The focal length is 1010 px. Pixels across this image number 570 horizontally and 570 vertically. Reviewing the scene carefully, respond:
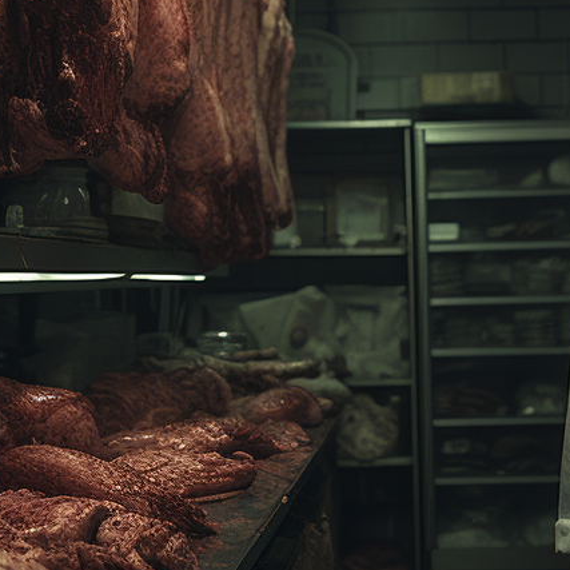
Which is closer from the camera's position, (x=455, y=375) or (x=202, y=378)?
(x=202, y=378)

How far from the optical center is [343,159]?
6.73 metres

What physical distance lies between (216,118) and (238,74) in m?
0.73

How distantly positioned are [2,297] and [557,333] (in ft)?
11.7

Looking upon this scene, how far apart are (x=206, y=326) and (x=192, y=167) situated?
3348mm

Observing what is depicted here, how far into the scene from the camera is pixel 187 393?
375 centimetres

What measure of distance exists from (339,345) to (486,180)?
1.40 meters

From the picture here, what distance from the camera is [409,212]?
6.08 m

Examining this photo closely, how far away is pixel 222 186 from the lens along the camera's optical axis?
3501 mm

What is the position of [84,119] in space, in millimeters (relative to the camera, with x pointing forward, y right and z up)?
(2031, -394, 329)

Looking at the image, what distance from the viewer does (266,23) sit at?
468cm

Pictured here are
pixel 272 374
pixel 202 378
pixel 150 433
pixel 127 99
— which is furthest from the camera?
pixel 272 374

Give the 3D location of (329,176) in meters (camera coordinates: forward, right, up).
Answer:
(6.62, 0.29, 0.71)

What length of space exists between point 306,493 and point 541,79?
151 inches

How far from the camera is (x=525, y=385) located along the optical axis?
620 centimetres

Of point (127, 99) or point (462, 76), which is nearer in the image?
point (127, 99)

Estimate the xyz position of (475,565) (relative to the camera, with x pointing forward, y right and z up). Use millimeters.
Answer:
(6044, 1143, -1666)

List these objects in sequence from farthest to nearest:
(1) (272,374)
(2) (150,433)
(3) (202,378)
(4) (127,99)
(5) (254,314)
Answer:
(5) (254,314), (1) (272,374), (3) (202,378), (2) (150,433), (4) (127,99)

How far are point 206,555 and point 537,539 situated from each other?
4.49m

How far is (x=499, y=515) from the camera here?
6.23m

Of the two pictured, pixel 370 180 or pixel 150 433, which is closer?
pixel 150 433

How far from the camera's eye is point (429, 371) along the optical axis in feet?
19.9

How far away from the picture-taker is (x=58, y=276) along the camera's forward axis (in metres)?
2.75
